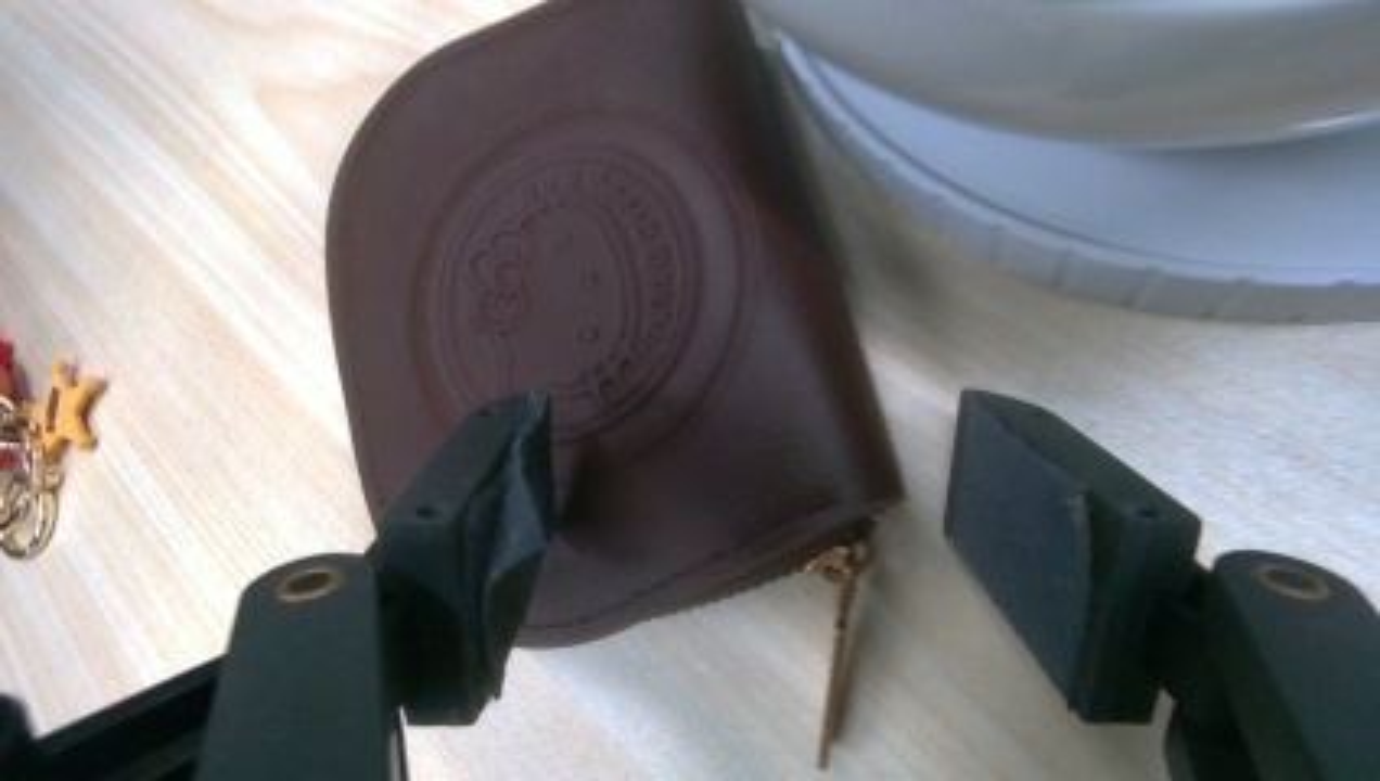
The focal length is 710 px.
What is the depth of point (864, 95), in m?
0.113
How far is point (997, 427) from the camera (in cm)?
8.2
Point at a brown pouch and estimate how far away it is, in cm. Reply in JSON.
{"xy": [577, 255], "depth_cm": 10.1}
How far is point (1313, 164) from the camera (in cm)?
8.6
